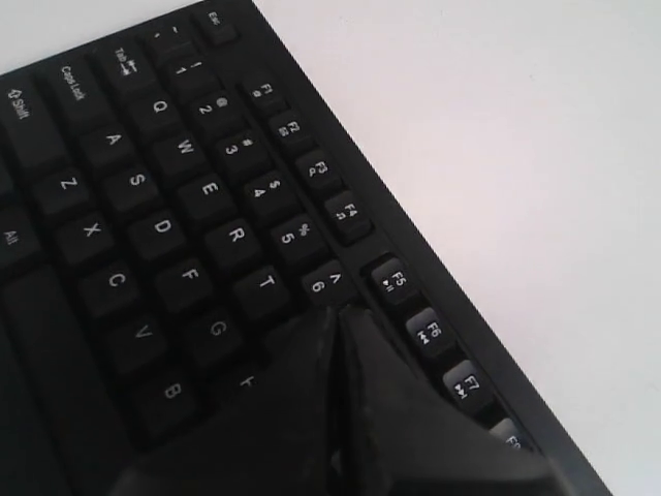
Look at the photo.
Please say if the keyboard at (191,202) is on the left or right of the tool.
For the keyboard at (191,202), it's left.
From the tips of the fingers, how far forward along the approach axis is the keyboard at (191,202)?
About 6.2 cm.
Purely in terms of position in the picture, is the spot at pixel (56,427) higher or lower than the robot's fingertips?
In the picture, the spot at pixel (56,427) appears lower than the robot's fingertips.
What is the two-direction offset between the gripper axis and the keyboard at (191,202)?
Move 4.7 cm to the left and 2.2 cm up.
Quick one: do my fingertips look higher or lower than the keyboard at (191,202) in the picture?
In the picture, the fingertips appear lower than the keyboard at (191,202).
